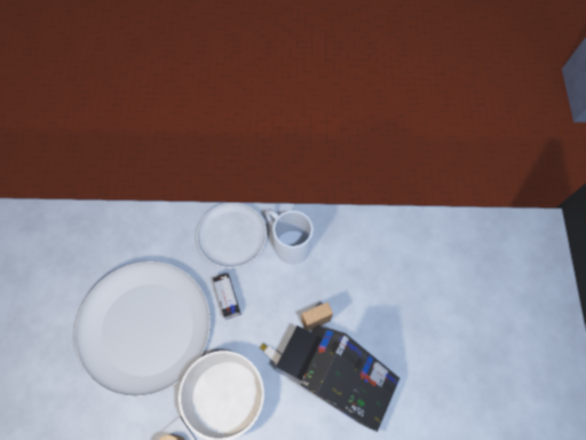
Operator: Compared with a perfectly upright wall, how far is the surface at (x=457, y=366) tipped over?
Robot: 90 deg.
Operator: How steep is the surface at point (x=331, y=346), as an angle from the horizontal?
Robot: 42 deg.
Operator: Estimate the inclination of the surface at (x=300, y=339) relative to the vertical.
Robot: 90 deg.
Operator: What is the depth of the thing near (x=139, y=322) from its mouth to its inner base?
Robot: 3 centimetres.
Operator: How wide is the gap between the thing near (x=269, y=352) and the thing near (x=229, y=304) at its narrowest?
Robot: 7 centimetres.
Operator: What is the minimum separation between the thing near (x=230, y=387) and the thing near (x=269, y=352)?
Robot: 4 centimetres.
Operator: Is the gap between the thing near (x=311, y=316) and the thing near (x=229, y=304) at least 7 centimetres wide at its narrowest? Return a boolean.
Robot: True
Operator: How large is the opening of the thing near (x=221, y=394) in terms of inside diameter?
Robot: 13 centimetres.
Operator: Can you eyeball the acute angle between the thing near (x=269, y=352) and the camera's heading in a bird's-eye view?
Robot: 53 deg.
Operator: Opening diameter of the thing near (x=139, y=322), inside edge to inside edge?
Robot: 24 centimetres.
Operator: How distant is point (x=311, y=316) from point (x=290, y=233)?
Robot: 20 centimetres.
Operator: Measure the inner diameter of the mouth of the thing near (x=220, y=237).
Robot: 13 centimetres.
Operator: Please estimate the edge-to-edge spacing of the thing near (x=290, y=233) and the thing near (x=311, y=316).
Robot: 10 centimetres.
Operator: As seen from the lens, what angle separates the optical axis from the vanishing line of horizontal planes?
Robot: 68 deg.
